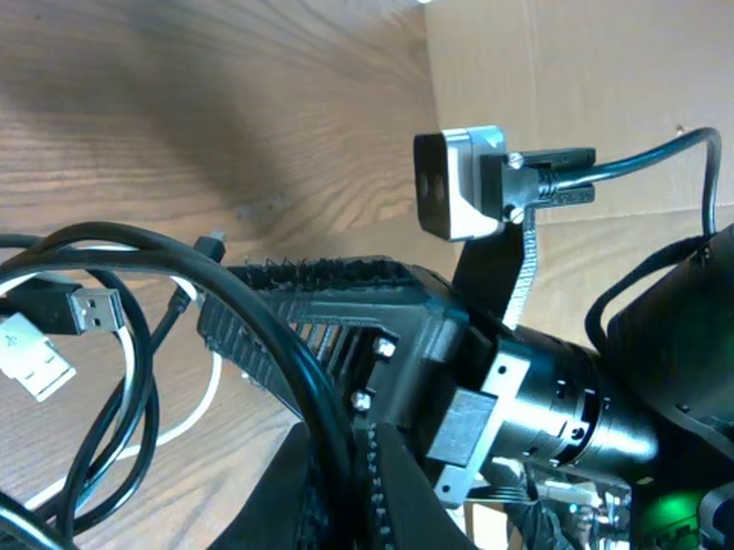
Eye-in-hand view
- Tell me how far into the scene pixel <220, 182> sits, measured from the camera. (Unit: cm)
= 44.7
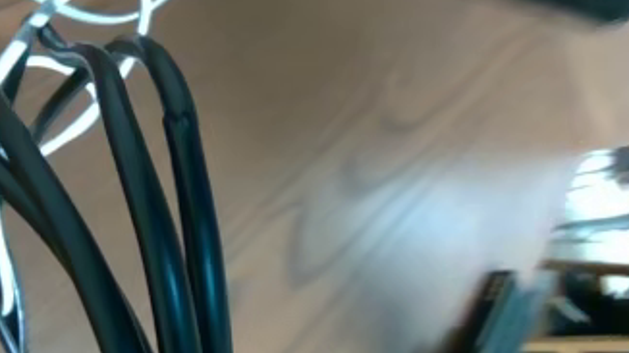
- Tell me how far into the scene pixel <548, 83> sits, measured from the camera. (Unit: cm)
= 81.5
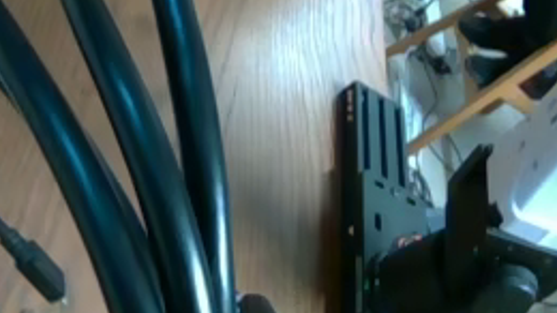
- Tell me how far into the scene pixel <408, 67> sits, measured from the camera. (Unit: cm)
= 238.7
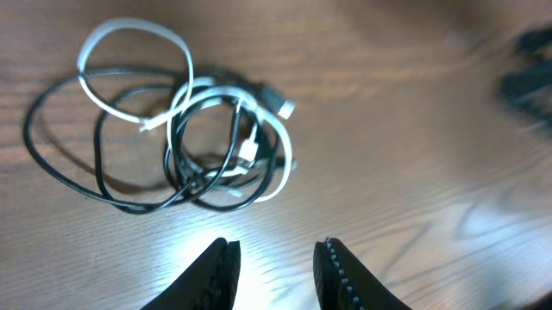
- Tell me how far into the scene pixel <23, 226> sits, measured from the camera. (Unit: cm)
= 21.8
